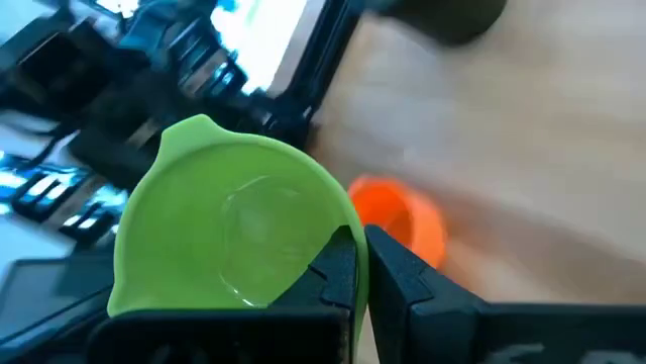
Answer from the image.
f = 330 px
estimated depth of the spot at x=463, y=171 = 0.269 meters
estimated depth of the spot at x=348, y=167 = 0.376 meters
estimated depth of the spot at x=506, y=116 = 0.255 meters
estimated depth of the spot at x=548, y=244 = 0.211 meters
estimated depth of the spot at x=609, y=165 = 0.199 meters
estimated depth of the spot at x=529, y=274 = 0.214 meters
